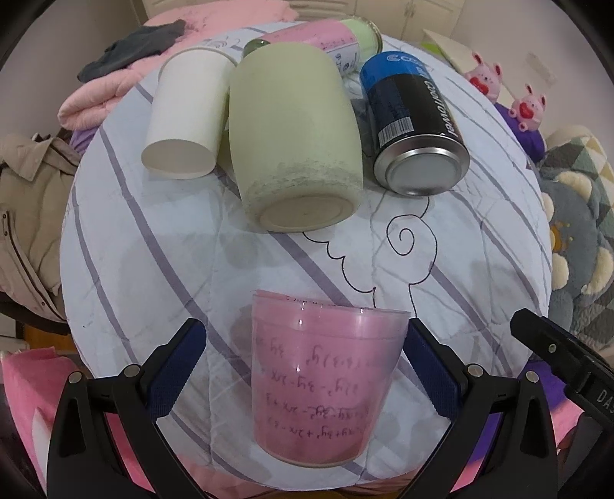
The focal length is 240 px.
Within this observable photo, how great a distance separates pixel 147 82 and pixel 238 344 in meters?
0.330

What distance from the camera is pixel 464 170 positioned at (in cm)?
11.7

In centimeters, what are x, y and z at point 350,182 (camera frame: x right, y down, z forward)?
(2.1, -3.1, 9.9)

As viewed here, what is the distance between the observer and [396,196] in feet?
0.502

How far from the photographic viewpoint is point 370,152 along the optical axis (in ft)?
0.537

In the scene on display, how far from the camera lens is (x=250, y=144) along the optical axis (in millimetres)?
100

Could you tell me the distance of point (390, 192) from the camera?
15.4 cm

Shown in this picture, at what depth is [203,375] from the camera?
0.115m

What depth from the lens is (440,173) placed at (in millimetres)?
121

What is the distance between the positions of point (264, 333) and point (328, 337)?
24mm

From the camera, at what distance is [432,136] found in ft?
0.332

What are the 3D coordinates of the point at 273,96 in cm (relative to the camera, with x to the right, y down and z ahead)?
(-1.4, -7.6, 9.7)

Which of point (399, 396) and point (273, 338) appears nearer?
point (273, 338)

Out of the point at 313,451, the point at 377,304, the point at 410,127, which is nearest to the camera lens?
the point at 313,451

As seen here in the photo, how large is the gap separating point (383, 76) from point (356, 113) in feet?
0.171

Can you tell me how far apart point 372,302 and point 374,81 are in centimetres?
15.5

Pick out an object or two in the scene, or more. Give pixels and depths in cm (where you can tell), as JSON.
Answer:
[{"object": "pale green ceramic cup", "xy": [295, 138], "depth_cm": 9.3}, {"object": "pink-green tin", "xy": [326, 34]}, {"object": "clear pink plastic cup", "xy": [322, 379]}, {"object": "quilt", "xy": [153, 268], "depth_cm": 13.2}, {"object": "blue-black can", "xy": [415, 123], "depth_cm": 10.6}, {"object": "beige jacket", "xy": [23, 230]}]

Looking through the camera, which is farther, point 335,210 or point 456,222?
point 456,222
